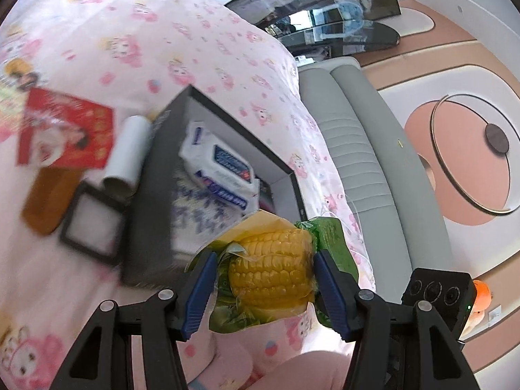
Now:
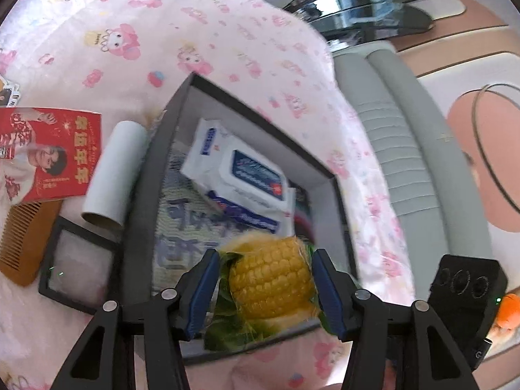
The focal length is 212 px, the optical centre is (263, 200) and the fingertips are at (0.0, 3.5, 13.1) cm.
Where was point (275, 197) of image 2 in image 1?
[245, 180]
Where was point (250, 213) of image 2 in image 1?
[226, 191]
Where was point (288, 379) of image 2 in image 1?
[264, 346]
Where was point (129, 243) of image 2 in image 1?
[138, 208]
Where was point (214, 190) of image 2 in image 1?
[201, 170]
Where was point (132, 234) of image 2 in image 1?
[140, 201]
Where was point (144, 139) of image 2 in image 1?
[151, 131]
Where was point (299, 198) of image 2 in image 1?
[262, 189]
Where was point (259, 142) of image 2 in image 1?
[233, 142]
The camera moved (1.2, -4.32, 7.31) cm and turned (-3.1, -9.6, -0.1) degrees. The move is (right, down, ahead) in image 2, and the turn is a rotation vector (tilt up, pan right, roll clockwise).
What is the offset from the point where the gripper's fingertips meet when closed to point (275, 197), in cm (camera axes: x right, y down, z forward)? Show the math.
In image 1: (245, 180)
Lens distortion: small
With the camera's turn undone = (245, 180) rotated by (3.1, 9.6, 0.1) degrees = (281, 168)
Shift in y = 168 - 197 = -29 px
Pixels from centre = 168 - 200 = -32 px
Depth = (focal length · move down - pixels from centre · move ahead) / shift = (212 · (-4.32) - (-32) · 7.31) / (-29) = (-915.84 - (-233.92)) / (-29) = -681.92 / (-29) = 23.5 cm
Right of the camera = (x - centre x) · depth / focal length = (275 - 263) · 23.5 / 212 = 1.3 cm
Down from the camera = (y - centre y) · depth / focal length = (197 - 200) · 23.5 / 212 = -0.3 cm
Offset = (right, down, depth) - fingertips = (1.3, -0.3, 23.5) - (0.0, 3.5, 13.1) = (1.3, -3.8, 10.4) cm
Between the fingers? no
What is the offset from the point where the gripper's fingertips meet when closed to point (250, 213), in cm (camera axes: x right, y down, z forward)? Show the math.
In image 1: (226, 191)
Lens distortion: small
With the camera's turn undone = (226, 191) rotated by (3.1, 9.6, 0.1) degrees = (262, 180)
Shift in y = 180 - 213 = -33 px
Pixels from centre = 180 - 200 = -20 px
Depth = (focal length · move down - pixels from centre · move ahead) / shift = (212 · (-4.32) - (-20) · 7.31) / (-33) = (-915.84 - (-146.2)) / (-33) = -769.64 / (-33) = 23.3 cm
Right of the camera = (x - centre x) · depth / focal length = (250 - 263) · 23.3 / 212 = -1.4 cm
Down from the camera = (y - centre y) · depth / focal length = (213 - 200) · 23.3 / 212 = 1.4 cm
Offset = (right, down, depth) - fingertips = (-1.4, 1.4, 23.3) - (0.0, 3.5, 13.1) = (-1.4, -2.1, 10.2) cm
Between the fingers? no
